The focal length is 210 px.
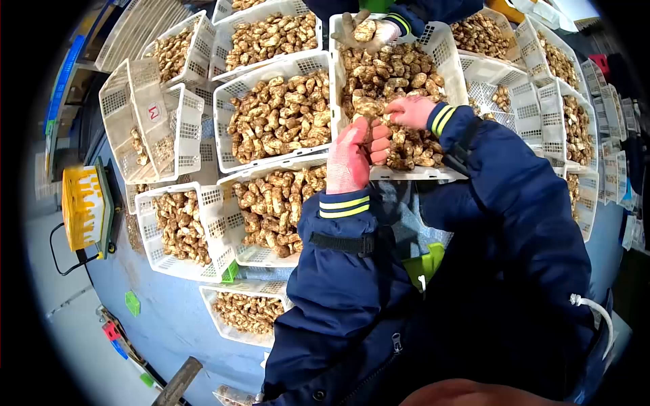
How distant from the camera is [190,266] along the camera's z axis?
2.011 ft

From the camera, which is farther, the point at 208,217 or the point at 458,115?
the point at 208,217

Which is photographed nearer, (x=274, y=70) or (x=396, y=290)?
(x=396, y=290)

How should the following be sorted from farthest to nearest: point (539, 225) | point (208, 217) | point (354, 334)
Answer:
point (208, 217)
point (354, 334)
point (539, 225)

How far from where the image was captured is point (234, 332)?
0.829m

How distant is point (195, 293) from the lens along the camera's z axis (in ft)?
3.116

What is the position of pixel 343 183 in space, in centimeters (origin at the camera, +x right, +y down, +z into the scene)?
(0.4, -2.6, 27.2)

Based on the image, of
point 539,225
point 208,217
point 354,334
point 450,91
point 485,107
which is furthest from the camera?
point 485,107

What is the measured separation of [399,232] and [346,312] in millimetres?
592

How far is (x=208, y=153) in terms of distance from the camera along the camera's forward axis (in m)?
0.775

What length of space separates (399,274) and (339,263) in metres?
0.189

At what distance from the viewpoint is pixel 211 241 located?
1.846ft

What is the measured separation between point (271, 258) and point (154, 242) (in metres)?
0.573

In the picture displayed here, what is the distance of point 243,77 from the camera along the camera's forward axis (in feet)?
1.932

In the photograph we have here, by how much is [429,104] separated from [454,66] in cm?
24.1

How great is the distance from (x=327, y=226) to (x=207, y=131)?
2.935 feet

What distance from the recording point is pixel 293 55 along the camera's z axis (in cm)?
57.9

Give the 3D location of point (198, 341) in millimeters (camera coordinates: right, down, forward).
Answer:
(-1056, 1033, 1011)

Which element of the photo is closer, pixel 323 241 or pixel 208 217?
pixel 323 241

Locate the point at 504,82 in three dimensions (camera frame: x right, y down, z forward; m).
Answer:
(0.767, -0.566, 0.618)

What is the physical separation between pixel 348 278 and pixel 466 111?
0.318m

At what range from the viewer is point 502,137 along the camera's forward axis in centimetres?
22.7

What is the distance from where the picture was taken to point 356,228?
0.873 ft
